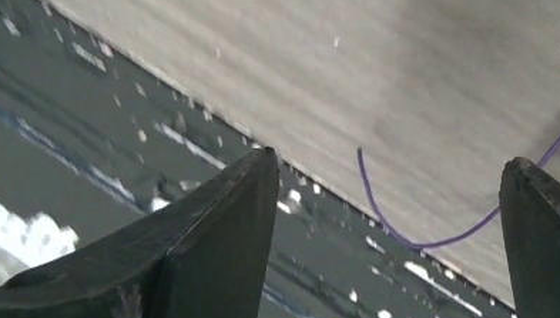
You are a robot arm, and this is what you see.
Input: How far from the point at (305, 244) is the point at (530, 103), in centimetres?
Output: My estimate is 12.0 cm.
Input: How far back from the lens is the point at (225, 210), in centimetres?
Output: Its depth is about 11.2 cm.
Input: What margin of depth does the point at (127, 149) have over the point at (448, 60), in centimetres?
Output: Roughly 6.6 cm.
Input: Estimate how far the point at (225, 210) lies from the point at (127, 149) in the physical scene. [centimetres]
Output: Straight line: 20.3 cm.
